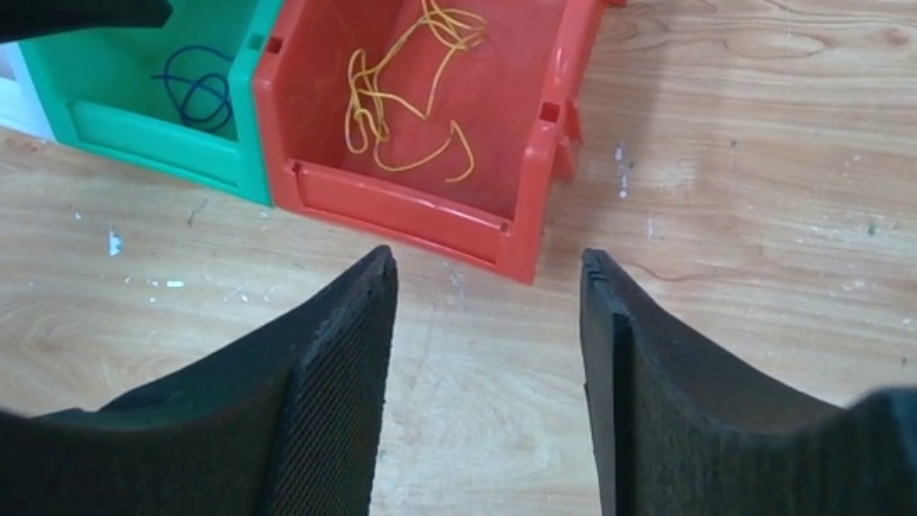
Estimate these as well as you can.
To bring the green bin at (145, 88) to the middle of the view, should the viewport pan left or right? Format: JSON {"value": "left"}
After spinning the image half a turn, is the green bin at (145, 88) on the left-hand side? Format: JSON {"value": "no"}
